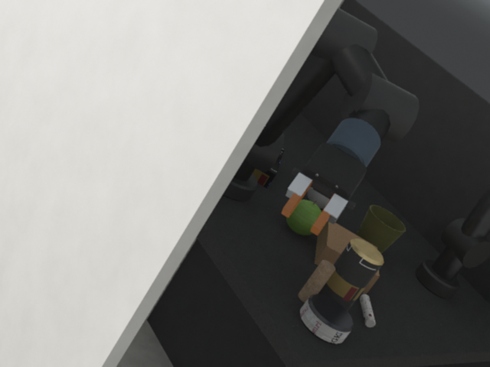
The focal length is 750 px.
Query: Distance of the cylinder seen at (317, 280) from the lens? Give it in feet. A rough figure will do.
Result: approx. 4 ft
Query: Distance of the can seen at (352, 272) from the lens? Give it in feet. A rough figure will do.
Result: approx. 4 ft
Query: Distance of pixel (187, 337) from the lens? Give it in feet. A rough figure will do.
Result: approx. 8 ft
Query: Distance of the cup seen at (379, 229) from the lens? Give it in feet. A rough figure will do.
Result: approx. 5 ft
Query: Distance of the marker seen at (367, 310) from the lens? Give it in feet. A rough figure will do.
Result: approx. 4 ft
